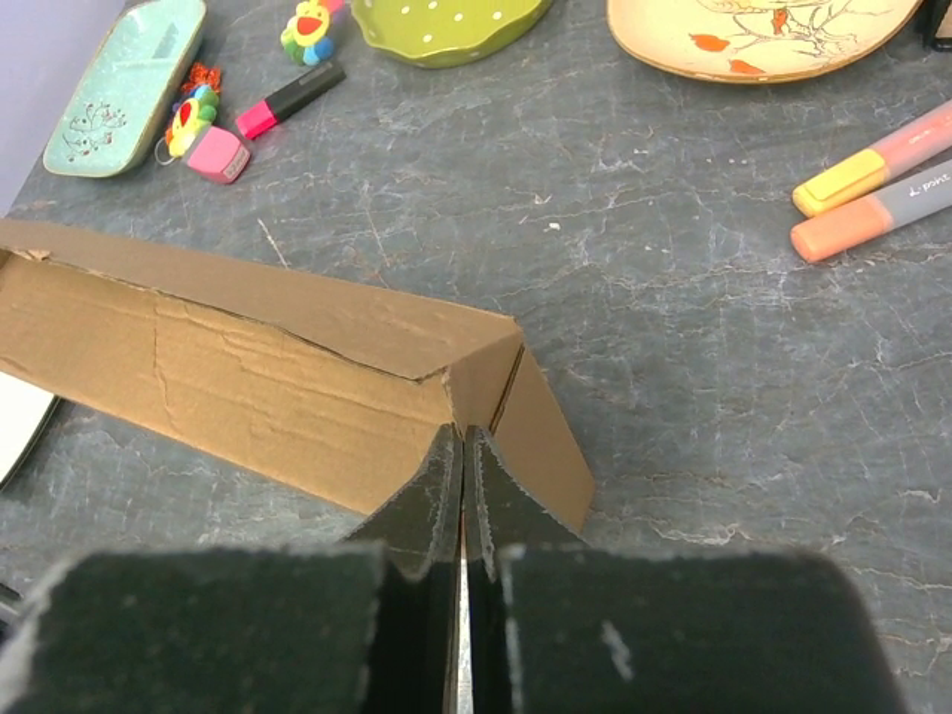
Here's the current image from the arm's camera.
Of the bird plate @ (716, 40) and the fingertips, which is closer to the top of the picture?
the bird plate @ (716, 40)

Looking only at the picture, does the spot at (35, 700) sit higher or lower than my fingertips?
lower

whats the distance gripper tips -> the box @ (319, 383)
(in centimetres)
6.0 cm

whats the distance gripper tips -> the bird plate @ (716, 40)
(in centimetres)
37.0 cm

